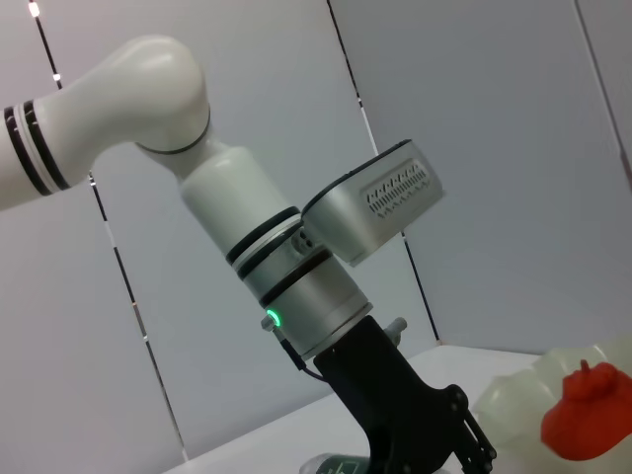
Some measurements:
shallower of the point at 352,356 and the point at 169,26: the point at 352,356
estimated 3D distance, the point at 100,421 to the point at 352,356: 21.1 in
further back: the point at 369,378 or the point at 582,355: the point at 582,355
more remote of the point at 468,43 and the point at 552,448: the point at 468,43
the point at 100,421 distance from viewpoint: 30.8 in
